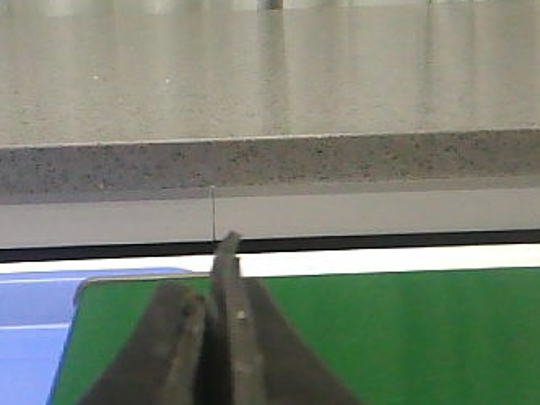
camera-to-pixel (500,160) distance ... 616 mm
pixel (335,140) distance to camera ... 603 mm
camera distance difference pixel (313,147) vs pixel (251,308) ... 500 mm
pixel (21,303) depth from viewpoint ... 525 mm
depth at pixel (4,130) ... 625 mm
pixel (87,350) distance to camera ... 387 mm
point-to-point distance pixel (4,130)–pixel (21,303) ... 166 mm
